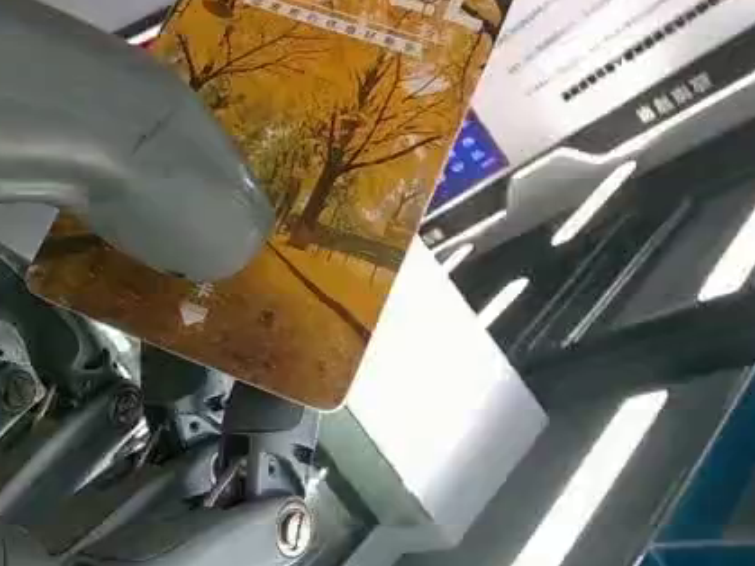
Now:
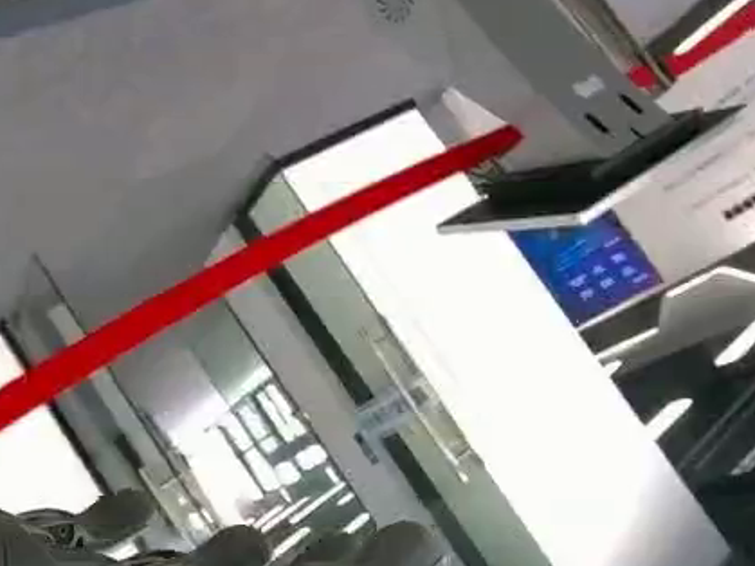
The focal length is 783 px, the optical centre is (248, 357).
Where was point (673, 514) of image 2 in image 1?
[497, 396]
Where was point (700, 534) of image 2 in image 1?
[520, 410]
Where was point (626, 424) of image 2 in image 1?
[456, 306]
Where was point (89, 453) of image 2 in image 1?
out of view
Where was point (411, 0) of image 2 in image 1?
out of view
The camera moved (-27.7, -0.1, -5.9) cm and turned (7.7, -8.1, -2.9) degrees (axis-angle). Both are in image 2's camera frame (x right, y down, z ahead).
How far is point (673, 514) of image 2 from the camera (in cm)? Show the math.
Same point in image 1: (497, 396)
Lens distortion: small
With the camera's turn undone = (497, 396) rotated by (-7.7, 8.1, 2.9) degrees = (626, 525)
Parallax in x = 626 - 673 = -47 px
Pixels from centre = 626 - 248 = 378 px
Depth = (focal length * move right - pixels from centre * move ahead) / parallax = (783 * (-27.7) - 378 * (-5.9)) / (-47) = (-21689.1 - (-2230.2)) / (-47) = -19458.9 / (-47) = 414.0 cm
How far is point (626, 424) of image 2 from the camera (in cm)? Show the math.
Same point in image 1: (456, 306)
Lens distortion: small
With the camera's turn undone = (456, 306) rotated by (-7.7, 8.1, 2.9) degrees = (580, 426)
Parallax in x = 580 - 626 = -46 px
Pixels from centre = 580 - 248 = 332 px
Depth = (focal length * move right - pixels from centre * move ahead) / parallax = (783 * (-27.7) - 332 * (-5.9)) / (-46) = (-21689.1 - (-1958.8)) / (-46) = -19730.3 / (-46) = 428.9 cm
